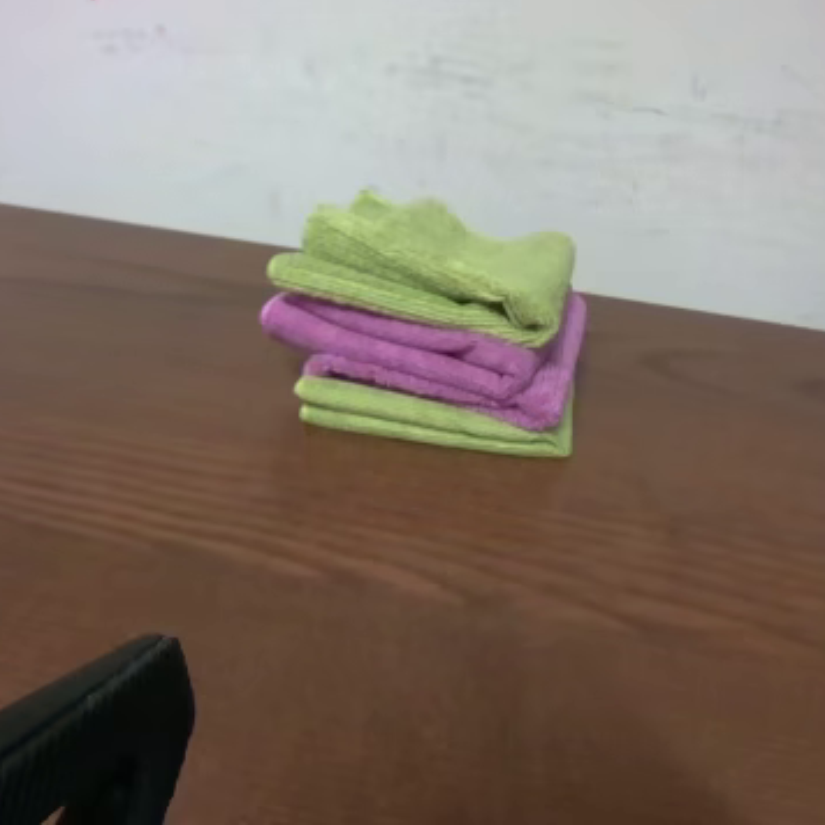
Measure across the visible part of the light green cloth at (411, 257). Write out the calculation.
Real size ≈ 14.4 cm
Opposite edges: (306, 232), (567, 295)
Size in pixels = √((567 - 306)² + (295 - 232)²) = 268 px
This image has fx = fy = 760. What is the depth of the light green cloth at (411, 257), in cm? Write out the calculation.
Depth = focal length × real size / size in pixels = 760 × 14.4 / 268 = 40.8 cm
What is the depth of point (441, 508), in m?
0.378
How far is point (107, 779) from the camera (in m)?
0.081
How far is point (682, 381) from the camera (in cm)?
51.8
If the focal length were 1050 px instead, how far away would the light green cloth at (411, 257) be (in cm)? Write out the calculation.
Depth = focal length × real size / size in pixels = 1050 × 14.4 / 268 = 56.4 cm
